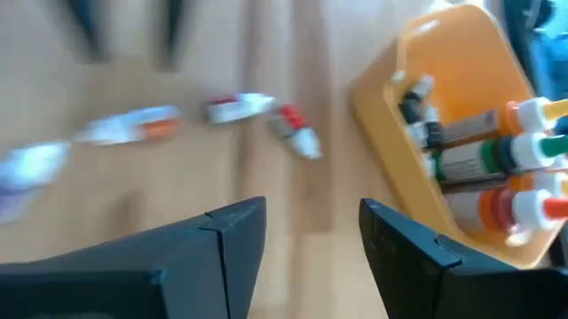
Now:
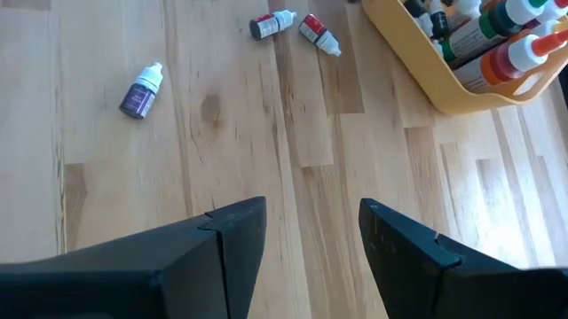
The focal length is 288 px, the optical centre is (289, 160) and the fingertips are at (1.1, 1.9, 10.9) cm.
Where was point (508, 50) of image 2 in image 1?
[514, 198]
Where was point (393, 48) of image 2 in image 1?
[380, 156]
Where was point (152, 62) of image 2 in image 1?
[43, 141]
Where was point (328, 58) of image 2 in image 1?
[302, 161]
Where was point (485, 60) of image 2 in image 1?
[483, 201]
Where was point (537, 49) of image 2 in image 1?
[548, 210]
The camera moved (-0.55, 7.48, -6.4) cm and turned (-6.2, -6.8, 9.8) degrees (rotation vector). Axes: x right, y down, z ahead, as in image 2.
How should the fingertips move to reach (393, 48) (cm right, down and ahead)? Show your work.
Same point in image 1: (380, 156)
Lens distortion: small
Without the rotation = (380, 156) rotated by (6.2, 6.8, -9.8) degrees = (415, 104)
Parallax in y = 104 - 48 = 56 px
Pixels from centre = 104 - 160 = -56 px
Depth = (focal length × move down - pixels from centre × move ahead) / parallax = (288 × 7.48 - (-56) × (-6.4)) / 56 = (2154.24 - 358.4) / 56 = 1795.84 / 56 = 32.1 cm
Right of the camera ≈ 11.7 cm
Down from the camera ≈ -12.6 cm
Offset = (right, down, depth) - fingertips = (11.7, -12.6, 32.1) - (1.1, 1.9, 10.9) = (10.6, -14.5, 21.2) cm
Between the fingers? no
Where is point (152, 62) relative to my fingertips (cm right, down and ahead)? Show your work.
Same point in image 1: (43, 141)
Lens distortion: small
Without the rotation = (43, 141) rotated by (6.2, 6.8, -9.8) degrees = (94, 149)
Parallax in y = 149 - 62 = 87 px
Pixels from centre = 149 - 160 = -11 px
Depth = (focal length × move down - pixels from centre × move ahead) / parallax = (288 × 7.48 - (-11) × (-6.4)) / 87 = (2154.24 - 70.4) / 87 = 2083.84 / 87 = 24.0 cm
Right of the camera = (x - centre x) × depth / focal length = (152 - 289) × 24.0 / 288 = -11.4 cm
Down from the camera = (y - centre y) × depth / focal length = (62 - 160) × 24.0 / 288 = -8.2 cm
Offset = (right, down, depth) - fingertips = (-11.4, -8.2, 24.0) - (1.1, 1.9, 10.9) = (-12.5, -10.1, 13.1) cm
Between the fingers? no
